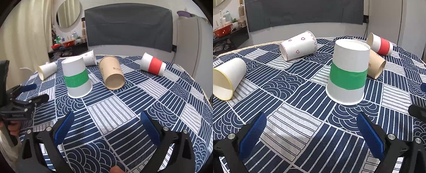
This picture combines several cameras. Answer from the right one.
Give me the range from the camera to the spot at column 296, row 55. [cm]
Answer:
28.8
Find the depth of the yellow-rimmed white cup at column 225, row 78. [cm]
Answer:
15.4
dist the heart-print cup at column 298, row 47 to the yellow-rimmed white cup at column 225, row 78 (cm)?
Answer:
19.3
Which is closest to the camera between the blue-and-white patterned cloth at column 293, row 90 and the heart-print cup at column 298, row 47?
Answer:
blue-and-white patterned cloth
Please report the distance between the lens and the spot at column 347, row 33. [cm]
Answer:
103.5
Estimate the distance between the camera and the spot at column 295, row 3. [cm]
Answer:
76.7
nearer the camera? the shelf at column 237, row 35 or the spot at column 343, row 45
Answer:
spot at column 343, row 45
